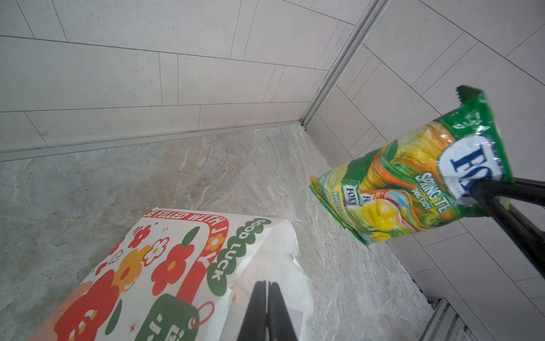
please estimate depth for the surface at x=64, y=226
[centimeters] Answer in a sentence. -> The camera sees the surface at x=64, y=226 at a depth of 34.1 cm.
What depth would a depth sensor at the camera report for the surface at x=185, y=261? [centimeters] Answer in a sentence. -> The range from the camera to the surface at x=185, y=261 is 14.5 cm.
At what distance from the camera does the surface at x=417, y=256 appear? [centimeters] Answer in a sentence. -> The z-distance from the camera to the surface at x=417, y=256 is 61.2 cm.
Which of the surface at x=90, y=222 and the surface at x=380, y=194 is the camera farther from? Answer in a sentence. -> In this photo, of the surface at x=90, y=222 and the surface at x=380, y=194, the more distant one is the surface at x=90, y=222.
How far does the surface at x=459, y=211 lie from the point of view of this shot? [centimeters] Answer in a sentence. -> In camera coordinates, the surface at x=459, y=211 has a depth of 17.7 cm.
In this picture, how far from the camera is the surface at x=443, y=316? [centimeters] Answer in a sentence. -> The surface at x=443, y=316 lies at roughly 53.9 cm from the camera.
